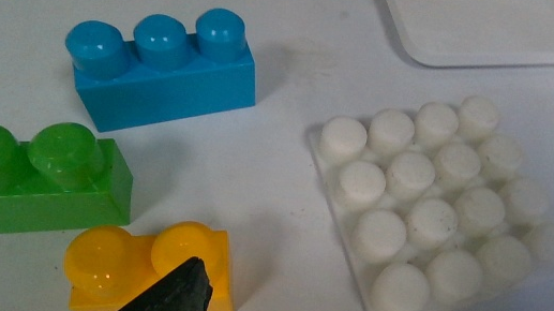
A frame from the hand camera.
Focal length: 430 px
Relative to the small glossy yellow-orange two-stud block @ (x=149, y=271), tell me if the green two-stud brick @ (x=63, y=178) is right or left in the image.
left
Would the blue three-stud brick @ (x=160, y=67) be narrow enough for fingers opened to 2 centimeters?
no
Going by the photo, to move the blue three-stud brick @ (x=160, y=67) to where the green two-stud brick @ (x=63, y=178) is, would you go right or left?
left
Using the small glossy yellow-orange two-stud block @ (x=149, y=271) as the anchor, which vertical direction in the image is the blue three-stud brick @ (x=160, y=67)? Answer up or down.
up
